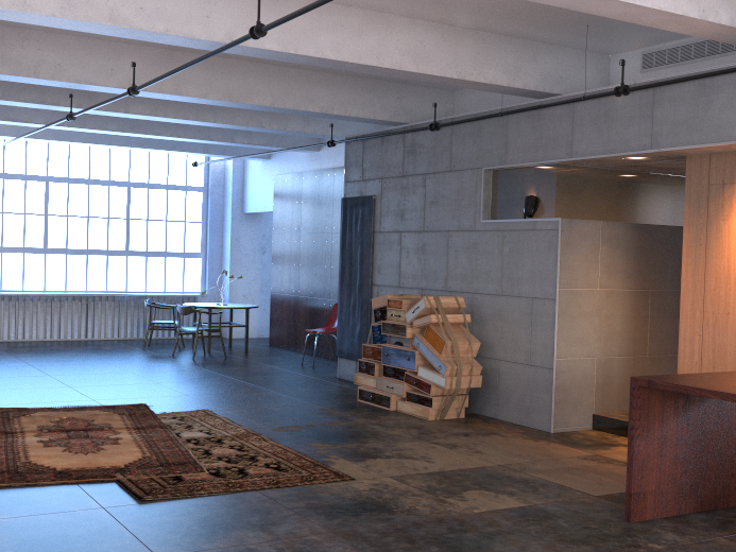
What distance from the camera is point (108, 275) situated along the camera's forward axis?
703 inches

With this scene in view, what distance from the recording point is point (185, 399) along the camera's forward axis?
422 inches

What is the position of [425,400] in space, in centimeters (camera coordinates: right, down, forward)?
(61, 133, 999)

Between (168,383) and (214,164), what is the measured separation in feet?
25.3

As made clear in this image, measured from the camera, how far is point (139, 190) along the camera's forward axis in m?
18.1

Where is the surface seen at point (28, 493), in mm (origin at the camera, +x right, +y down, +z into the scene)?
(-2333, 1492, 6425)

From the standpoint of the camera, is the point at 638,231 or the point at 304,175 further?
the point at 304,175

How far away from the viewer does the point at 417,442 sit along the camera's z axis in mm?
8689

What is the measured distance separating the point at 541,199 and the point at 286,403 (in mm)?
3644

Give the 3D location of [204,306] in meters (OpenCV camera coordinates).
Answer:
(-2.75, 0.51, 15.77)

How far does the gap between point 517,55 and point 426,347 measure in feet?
10.4

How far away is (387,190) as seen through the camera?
12.1 meters

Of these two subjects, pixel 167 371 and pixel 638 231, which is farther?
pixel 167 371

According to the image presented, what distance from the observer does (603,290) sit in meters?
9.69

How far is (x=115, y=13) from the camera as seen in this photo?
7.46 metres

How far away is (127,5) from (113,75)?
9.58 feet

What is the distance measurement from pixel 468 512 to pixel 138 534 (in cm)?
218

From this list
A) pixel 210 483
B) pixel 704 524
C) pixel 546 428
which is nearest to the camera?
pixel 704 524

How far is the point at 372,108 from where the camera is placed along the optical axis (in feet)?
39.4

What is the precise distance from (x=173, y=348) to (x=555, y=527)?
36.9 feet

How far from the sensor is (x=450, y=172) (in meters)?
10.9

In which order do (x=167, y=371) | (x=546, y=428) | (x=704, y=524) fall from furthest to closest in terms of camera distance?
(x=167, y=371) > (x=546, y=428) > (x=704, y=524)

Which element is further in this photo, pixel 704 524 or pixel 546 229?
pixel 546 229
